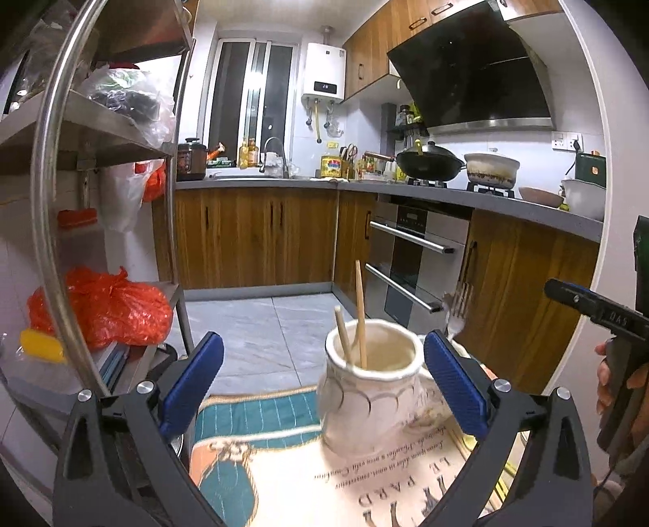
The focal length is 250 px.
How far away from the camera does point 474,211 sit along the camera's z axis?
2.024 feet

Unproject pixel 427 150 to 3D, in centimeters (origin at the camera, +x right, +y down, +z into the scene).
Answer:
(50.0, -54.7, 101.2)

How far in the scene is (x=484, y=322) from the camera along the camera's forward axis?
0.60 metres

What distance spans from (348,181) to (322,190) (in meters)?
0.20

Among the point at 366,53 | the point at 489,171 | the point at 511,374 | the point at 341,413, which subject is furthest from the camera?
the point at 366,53

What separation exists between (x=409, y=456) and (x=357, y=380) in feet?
0.48

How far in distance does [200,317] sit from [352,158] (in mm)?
1595

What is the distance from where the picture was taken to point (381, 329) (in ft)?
0.76

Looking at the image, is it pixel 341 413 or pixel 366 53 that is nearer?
pixel 341 413

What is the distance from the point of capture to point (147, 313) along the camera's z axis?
0.43m

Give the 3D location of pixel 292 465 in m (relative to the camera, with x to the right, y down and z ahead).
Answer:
(-0.030, 0.201, 0.191)

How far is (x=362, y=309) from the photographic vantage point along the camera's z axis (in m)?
0.23

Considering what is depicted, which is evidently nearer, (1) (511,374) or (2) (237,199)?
(1) (511,374)

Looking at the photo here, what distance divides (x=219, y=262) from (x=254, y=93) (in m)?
1.51

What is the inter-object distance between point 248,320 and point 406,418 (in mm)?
1322

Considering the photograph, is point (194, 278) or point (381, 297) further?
point (194, 278)

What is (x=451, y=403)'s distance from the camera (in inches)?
2.99

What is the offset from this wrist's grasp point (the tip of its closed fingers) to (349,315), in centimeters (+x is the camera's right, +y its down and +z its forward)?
(17.4, 26.7, 138.9)

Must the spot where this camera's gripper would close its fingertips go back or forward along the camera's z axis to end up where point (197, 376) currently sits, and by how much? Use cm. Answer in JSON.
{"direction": "back", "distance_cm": 5.0}

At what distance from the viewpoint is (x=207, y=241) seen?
141.6 centimetres

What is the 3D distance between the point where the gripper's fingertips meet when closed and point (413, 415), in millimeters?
154

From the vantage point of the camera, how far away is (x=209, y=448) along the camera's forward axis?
0.631 ft

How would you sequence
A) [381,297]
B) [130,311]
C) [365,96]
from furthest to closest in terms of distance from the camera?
[365,96], [381,297], [130,311]

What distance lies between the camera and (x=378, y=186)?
1.08 metres

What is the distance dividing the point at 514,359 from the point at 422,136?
1.51m

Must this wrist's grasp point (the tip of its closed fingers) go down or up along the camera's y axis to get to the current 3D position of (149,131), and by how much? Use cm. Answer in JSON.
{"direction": "up", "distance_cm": 29.4}

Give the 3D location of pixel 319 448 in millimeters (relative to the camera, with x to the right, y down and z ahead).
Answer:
(-2, 195, 216)
